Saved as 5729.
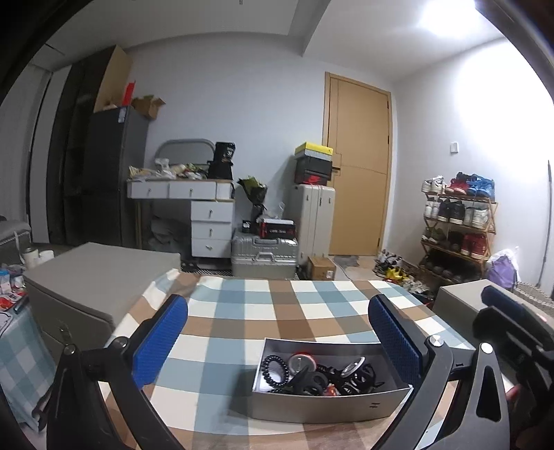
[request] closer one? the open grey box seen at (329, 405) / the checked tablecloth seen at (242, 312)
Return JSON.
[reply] {"value": "open grey box"}
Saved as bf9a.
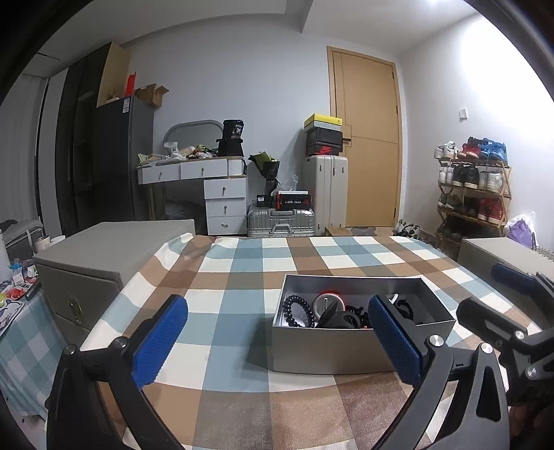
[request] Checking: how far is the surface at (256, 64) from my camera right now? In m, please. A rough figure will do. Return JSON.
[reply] {"value_m": 1.7}
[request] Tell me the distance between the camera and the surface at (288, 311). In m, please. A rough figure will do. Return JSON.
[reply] {"value_m": 0.2}
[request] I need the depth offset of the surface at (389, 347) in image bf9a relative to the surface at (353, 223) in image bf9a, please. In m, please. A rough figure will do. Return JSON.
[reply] {"value_m": -2.2}
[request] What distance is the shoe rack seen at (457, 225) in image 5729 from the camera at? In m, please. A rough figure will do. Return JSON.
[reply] {"value_m": 1.1}
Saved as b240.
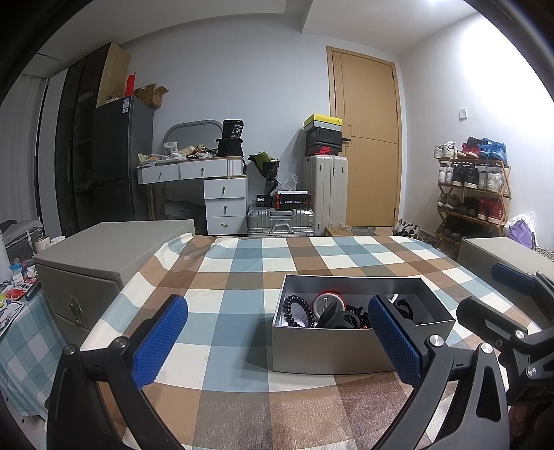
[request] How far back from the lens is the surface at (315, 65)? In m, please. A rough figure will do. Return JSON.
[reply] {"value_m": 1.7}
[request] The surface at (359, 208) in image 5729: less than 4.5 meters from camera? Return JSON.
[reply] {"value": true}
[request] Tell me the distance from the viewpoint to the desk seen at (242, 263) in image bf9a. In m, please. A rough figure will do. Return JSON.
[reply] {"value_m": 0.4}
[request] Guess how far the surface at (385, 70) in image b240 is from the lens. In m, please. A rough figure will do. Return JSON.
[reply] {"value_m": 1.7}
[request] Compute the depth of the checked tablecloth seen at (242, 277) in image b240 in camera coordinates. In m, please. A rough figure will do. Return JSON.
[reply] {"value_m": 0.4}
